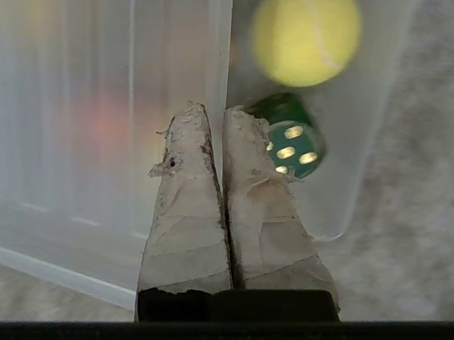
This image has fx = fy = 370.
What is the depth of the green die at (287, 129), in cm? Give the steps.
Actual span ≈ 6.5 cm
Edge pixels: (271, 94), (309, 175)
Apparent span = √((309 - 271)² + (175 - 94)²) = 89 px
Depth = focal length · actual span / apparent span = 370 · 6.5 / 89 = 27.0 cm
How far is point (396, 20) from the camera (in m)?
0.26
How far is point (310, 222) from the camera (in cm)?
33.3
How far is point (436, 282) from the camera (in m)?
0.35
